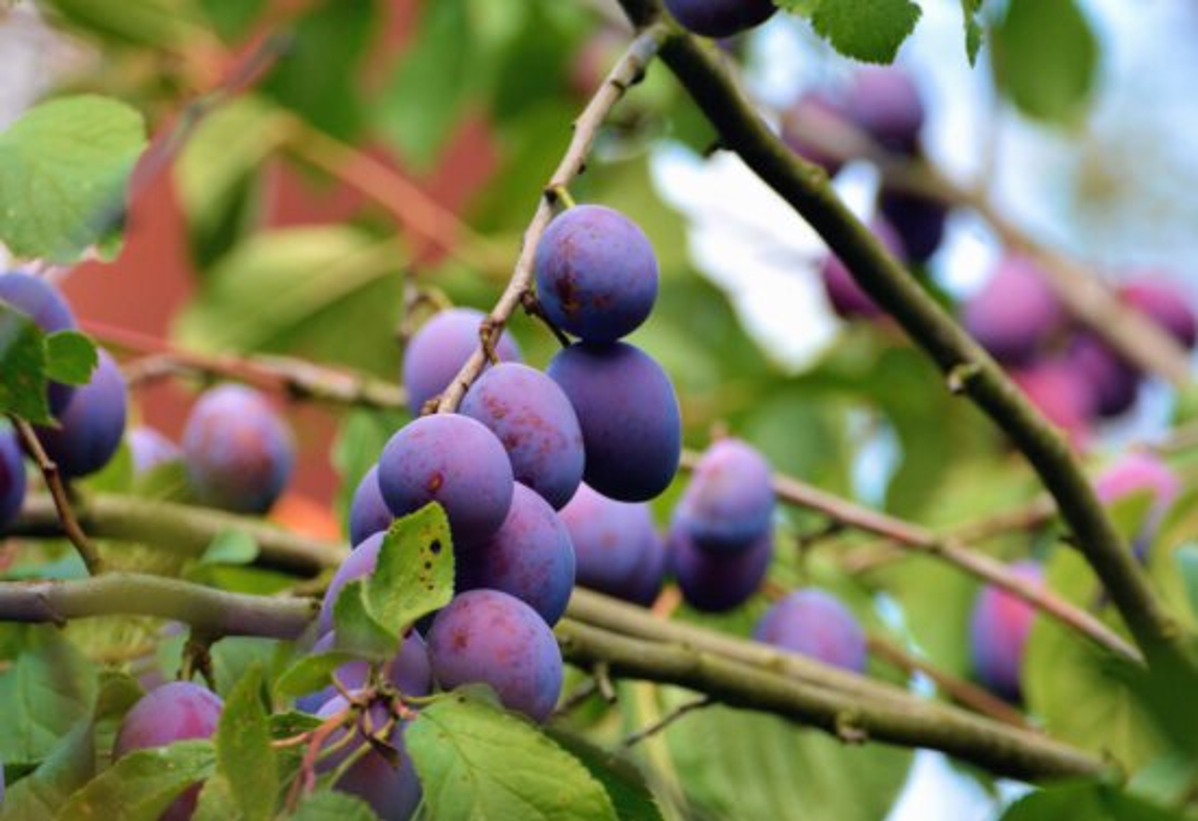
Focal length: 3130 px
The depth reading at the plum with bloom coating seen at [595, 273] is 718 mm.
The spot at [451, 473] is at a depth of 674 mm.
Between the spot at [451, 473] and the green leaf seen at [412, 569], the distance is 25 mm.
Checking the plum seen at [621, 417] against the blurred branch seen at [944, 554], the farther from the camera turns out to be the blurred branch.
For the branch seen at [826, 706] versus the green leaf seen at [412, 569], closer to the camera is the green leaf.
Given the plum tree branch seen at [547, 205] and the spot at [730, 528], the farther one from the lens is the spot at [730, 528].
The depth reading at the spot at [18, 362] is 717 mm.
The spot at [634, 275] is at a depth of 728 mm.
